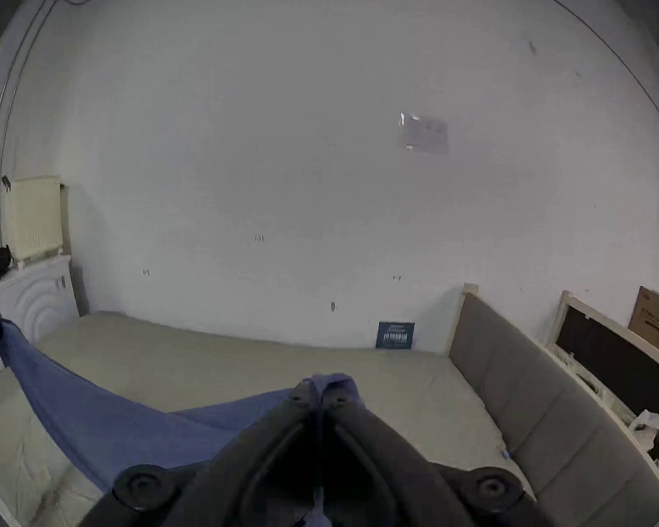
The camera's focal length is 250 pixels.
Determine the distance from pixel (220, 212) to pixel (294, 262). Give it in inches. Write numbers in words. sixteen inches
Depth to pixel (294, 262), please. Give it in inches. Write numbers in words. forty-two inches
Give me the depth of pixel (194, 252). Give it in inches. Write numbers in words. forty-one inches
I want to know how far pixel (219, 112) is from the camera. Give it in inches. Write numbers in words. thirty-six inches
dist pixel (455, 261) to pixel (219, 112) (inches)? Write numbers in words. forty-nine inches
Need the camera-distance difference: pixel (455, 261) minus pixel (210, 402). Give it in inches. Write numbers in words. sixteen inches
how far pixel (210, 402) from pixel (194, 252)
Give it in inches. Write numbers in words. twenty-seven inches
